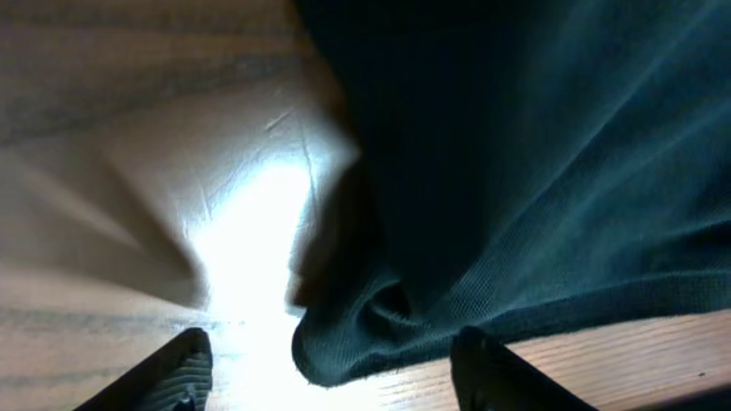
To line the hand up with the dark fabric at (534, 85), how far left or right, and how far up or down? right 42 mm, up 57 mm
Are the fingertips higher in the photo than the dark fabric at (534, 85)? no
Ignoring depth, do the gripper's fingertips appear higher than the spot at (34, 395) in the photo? yes
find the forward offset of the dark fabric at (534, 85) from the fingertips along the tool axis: approximately 15 mm
